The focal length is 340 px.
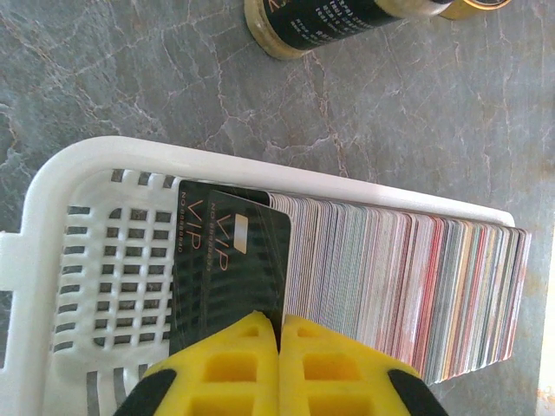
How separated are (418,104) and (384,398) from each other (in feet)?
0.67

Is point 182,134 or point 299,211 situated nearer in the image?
point 299,211

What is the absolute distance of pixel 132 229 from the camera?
13.5 cm

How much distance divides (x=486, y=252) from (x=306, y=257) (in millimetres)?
123

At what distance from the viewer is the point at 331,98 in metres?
0.18

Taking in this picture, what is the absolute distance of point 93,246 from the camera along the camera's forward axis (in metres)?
0.13

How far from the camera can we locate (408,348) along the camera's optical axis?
0.15 metres

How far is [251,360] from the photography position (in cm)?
7.0

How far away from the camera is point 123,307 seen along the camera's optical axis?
0.14 metres

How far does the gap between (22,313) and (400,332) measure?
136 mm

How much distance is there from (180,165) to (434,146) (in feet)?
0.64

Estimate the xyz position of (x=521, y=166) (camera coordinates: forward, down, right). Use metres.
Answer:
(0.315, -0.036, 0.226)

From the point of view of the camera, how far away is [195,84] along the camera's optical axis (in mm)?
141

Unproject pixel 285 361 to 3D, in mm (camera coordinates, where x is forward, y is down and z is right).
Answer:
(67, 31, 1)

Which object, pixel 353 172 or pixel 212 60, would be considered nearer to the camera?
pixel 212 60

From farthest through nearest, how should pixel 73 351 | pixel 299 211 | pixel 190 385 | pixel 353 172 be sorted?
1. pixel 353 172
2. pixel 73 351
3. pixel 299 211
4. pixel 190 385

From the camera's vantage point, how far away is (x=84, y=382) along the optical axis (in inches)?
5.24
